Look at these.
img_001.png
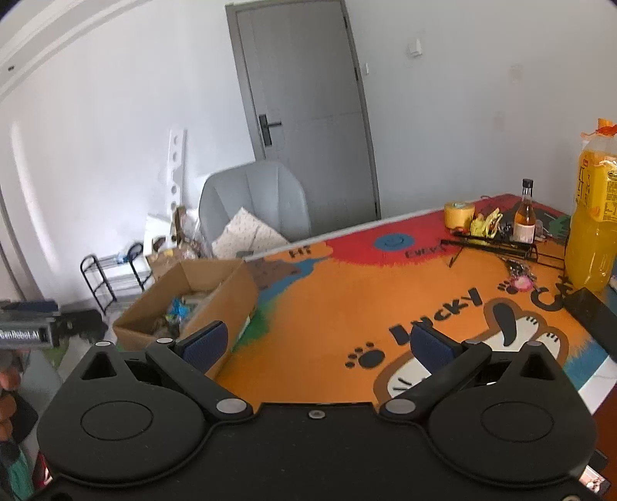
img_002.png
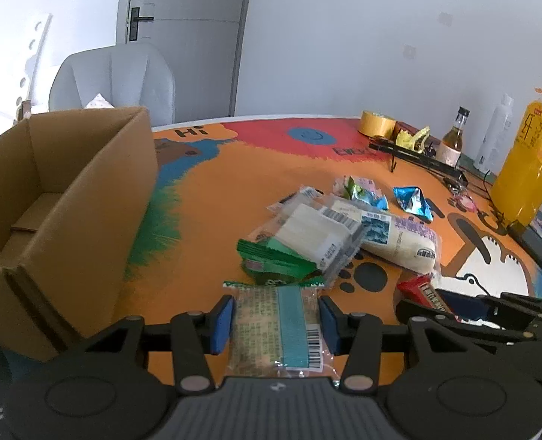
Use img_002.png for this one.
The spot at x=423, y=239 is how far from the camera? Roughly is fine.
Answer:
23 centimetres.
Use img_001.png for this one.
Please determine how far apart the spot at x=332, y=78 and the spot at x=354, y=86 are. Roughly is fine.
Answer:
roughly 17 centimetres
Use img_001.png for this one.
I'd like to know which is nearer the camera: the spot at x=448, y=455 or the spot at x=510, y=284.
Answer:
That would be the spot at x=448, y=455.
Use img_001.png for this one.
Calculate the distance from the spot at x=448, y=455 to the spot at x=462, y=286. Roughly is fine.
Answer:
Looks like 47 centimetres.
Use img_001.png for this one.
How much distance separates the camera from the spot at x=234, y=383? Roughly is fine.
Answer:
It's about 36 centimetres away.
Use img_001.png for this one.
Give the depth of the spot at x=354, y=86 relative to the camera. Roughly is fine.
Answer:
I'd say 185 centimetres.
